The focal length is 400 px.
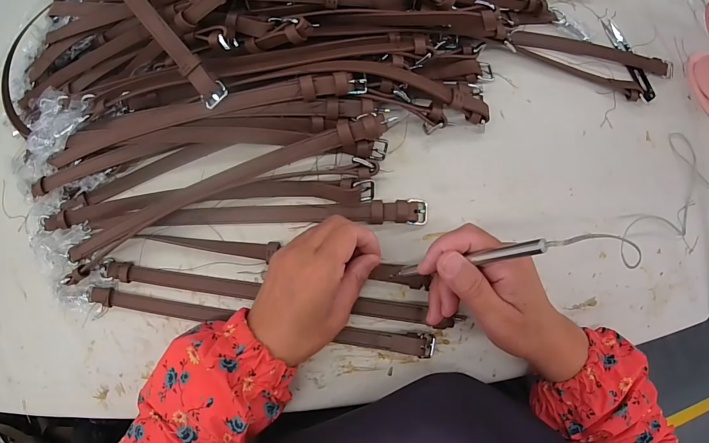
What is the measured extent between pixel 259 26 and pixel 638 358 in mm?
428

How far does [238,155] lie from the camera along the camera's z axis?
351 millimetres

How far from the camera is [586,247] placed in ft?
1.076

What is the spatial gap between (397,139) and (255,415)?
0.255 metres

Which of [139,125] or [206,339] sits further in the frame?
[139,125]

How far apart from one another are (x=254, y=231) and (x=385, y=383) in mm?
177

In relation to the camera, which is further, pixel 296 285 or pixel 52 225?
pixel 52 225

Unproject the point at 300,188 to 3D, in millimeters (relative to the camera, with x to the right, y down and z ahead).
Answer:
(-45, -28, 330)

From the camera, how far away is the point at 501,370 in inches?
12.53

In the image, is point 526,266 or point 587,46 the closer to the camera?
point 526,266

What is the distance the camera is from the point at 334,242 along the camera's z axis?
278 millimetres

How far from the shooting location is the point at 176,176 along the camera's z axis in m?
0.349

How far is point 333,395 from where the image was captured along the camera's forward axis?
32.3 cm

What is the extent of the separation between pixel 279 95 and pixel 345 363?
23.3cm

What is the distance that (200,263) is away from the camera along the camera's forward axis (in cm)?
34.2

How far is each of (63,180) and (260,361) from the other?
0.282 metres

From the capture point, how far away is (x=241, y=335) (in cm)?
27.4

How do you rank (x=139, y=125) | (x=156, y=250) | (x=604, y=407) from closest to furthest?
(x=604, y=407), (x=139, y=125), (x=156, y=250)

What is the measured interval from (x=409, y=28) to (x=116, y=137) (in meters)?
0.280

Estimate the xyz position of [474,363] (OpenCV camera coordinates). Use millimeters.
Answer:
(108, 122, 320)

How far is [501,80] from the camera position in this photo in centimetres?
34.4

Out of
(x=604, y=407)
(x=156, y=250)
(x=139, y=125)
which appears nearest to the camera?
(x=604, y=407)

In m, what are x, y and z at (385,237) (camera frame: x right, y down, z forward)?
(0.026, 0.013, 0.337)
